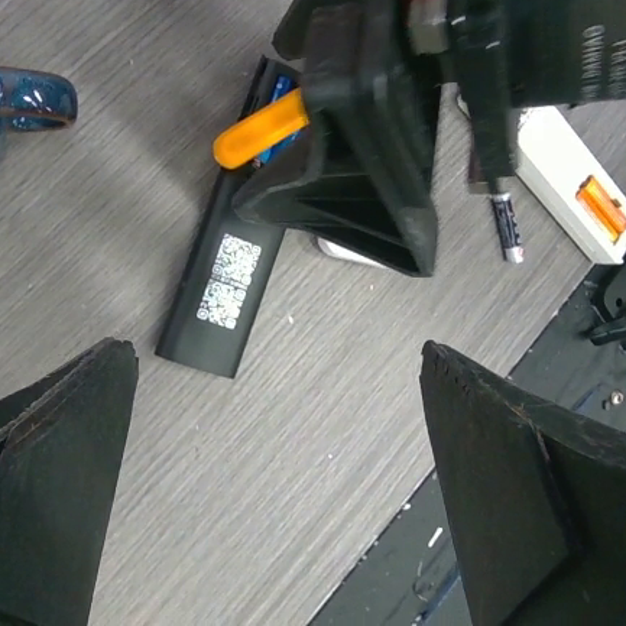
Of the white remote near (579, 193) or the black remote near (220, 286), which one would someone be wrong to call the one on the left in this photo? the white remote
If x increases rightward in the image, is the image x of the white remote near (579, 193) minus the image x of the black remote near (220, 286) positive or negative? positive
